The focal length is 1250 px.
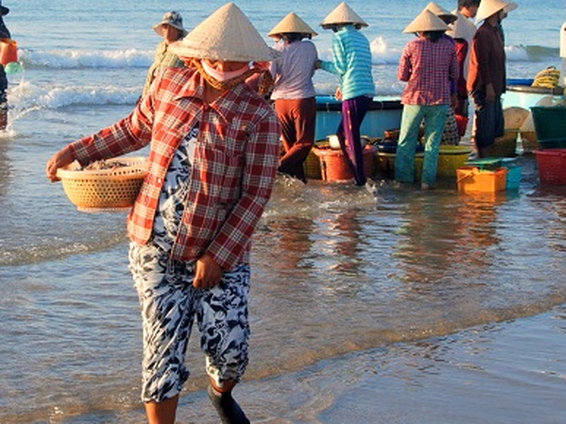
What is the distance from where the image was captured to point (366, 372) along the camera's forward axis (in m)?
6.19

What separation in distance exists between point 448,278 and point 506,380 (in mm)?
2273

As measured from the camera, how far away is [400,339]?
679 cm

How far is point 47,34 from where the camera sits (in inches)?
1677

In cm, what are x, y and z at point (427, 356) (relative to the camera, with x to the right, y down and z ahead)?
(75, 75, 646)

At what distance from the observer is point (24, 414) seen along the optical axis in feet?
18.2

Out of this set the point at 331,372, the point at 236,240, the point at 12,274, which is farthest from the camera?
the point at 12,274

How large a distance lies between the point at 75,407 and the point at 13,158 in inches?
346

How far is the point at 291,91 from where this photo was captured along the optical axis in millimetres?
11808

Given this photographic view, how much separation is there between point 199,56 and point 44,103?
17.8 m

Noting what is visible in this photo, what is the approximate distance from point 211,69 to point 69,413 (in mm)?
1806

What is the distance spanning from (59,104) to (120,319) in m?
15.6

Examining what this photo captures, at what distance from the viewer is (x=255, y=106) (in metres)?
4.74

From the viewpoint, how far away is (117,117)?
20727 mm

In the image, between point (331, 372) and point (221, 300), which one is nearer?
point (221, 300)

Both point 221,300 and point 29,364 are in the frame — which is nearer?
point 221,300

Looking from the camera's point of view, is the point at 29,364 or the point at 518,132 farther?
the point at 518,132

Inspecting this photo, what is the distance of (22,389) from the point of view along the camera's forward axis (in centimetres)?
587

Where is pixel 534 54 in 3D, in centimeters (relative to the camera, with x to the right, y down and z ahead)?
(846, -528, 4166)

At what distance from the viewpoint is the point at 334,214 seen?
10760mm

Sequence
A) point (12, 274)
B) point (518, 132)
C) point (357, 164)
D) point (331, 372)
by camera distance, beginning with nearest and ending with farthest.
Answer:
point (331, 372), point (12, 274), point (357, 164), point (518, 132)

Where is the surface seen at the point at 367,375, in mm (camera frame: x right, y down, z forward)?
(418, 803, 6140)

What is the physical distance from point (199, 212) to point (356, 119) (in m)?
7.42
